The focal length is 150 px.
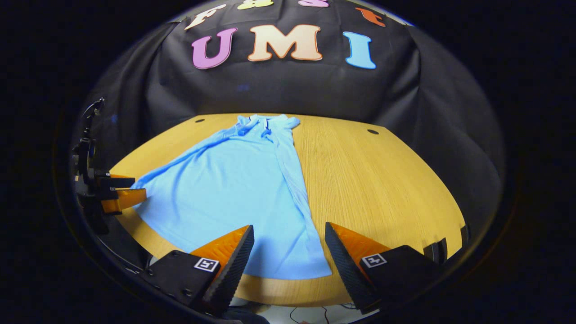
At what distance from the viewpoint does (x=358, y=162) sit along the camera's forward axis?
0.313 m

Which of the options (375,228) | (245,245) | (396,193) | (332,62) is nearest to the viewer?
(245,245)

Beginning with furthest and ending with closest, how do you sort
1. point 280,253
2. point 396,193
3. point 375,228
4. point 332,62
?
point 332,62 → point 396,193 → point 375,228 → point 280,253

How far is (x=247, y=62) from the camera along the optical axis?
19.84 inches

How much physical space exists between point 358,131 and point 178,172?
607 millimetres

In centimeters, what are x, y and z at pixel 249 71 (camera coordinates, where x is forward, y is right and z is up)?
(53.9, -18.9, 51.6)

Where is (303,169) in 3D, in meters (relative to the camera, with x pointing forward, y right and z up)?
(0.283, 0.030, -0.010)

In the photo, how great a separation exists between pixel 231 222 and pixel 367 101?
78.8 centimetres

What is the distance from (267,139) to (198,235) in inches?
12.43

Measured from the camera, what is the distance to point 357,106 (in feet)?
2.023

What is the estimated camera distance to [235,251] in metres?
0.087

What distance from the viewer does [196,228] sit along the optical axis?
153 millimetres

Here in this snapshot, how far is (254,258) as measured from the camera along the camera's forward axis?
13.1 cm

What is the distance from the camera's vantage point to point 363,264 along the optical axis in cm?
6.0

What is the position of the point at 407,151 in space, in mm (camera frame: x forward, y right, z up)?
(386, 432, 56)

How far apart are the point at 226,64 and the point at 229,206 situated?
0.749m

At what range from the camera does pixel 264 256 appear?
0.446 feet

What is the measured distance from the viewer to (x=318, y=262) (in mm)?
127

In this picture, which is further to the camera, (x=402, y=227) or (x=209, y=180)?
(x=209, y=180)

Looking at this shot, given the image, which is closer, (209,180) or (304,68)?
(209,180)

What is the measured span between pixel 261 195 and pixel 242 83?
659mm

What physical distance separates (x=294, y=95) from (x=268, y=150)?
0.445m
